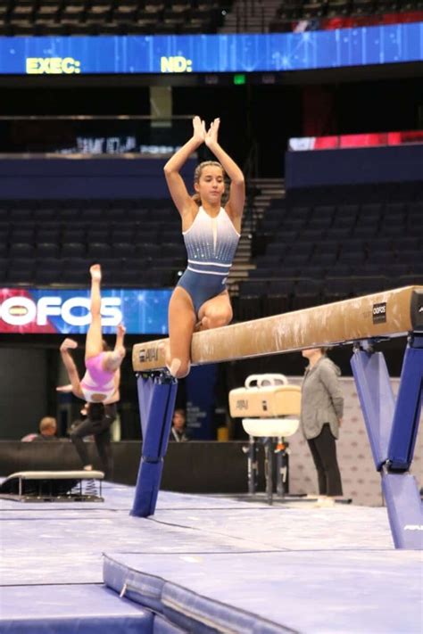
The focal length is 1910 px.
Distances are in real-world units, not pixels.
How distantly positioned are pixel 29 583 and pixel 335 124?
35912 mm

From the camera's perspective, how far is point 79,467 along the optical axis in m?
22.5

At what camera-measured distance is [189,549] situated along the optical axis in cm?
691

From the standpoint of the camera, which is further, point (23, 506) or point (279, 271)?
point (279, 271)

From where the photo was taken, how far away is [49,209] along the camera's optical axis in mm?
33307

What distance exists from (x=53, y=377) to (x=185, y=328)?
2211 centimetres

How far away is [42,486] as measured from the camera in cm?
1256

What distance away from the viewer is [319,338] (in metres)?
6.89

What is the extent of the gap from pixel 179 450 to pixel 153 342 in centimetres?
1345

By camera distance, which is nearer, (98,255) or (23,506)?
(23,506)

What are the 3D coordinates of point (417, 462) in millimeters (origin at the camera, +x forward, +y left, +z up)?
(20204, -2172, -1536)

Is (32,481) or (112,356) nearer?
(32,481)

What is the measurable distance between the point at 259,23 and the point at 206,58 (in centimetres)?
250

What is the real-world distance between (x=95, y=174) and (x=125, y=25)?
3.55m

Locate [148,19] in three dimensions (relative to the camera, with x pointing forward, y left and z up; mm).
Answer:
(36776, 1209, 5728)

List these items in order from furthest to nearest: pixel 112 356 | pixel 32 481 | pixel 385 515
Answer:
1. pixel 112 356
2. pixel 32 481
3. pixel 385 515

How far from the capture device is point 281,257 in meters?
29.8

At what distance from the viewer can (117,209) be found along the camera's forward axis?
33118 millimetres

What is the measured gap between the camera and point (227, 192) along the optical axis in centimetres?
3453

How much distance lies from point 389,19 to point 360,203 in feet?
13.5

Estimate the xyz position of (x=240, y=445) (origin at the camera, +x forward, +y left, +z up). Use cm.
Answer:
(2317, -35, -156)

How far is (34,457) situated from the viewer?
75.0 ft

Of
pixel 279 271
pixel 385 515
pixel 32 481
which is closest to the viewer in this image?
pixel 385 515
